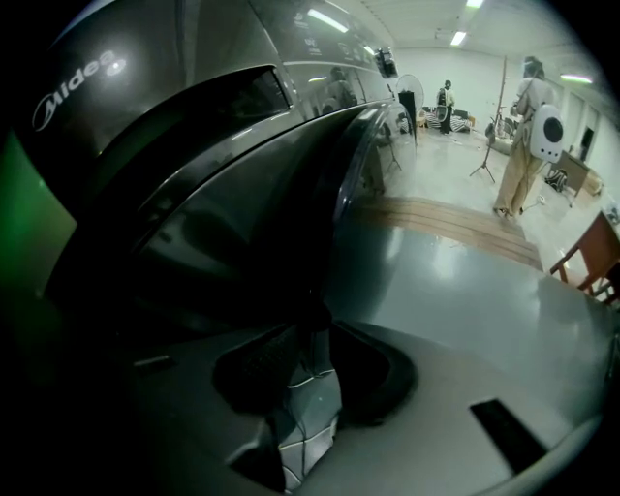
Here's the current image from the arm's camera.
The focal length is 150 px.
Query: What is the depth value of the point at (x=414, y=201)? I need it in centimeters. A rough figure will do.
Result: Maybe 118 cm.
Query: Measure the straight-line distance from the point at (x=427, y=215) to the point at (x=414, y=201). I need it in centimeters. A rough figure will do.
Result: Roughly 24 cm.
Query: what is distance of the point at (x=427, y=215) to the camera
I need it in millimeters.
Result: I'd estimate 1015 mm.
